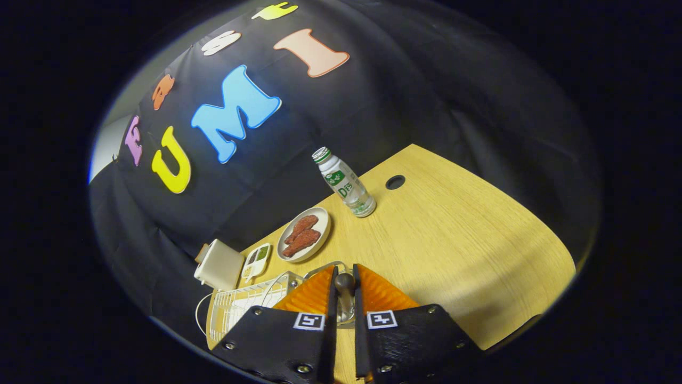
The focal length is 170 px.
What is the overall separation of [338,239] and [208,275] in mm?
487

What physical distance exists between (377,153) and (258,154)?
418 millimetres

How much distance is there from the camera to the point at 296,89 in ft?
1.471

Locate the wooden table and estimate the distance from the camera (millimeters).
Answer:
(453, 250), 204 millimeters

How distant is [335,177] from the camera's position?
0.333m

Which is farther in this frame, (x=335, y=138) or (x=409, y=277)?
(x=335, y=138)

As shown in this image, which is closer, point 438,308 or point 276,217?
point 438,308

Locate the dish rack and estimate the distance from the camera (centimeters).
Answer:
(240, 306), 35.5 centimeters

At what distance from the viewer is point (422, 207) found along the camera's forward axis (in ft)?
1.006

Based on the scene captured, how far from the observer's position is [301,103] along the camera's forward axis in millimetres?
474

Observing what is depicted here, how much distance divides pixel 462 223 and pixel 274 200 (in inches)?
23.90

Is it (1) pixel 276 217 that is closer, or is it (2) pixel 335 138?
(2) pixel 335 138

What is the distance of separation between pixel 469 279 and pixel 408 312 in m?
0.160

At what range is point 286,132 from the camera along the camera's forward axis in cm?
51.7

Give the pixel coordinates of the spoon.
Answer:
(345, 298)

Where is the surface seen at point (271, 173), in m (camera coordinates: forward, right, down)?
(0.579, -0.266, -0.104)

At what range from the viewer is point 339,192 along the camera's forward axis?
352mm

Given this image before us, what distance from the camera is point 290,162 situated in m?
0.568

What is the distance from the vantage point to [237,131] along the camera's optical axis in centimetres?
49.4

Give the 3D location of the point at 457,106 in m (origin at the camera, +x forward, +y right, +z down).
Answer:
(0.463, 0.417, -0.394)
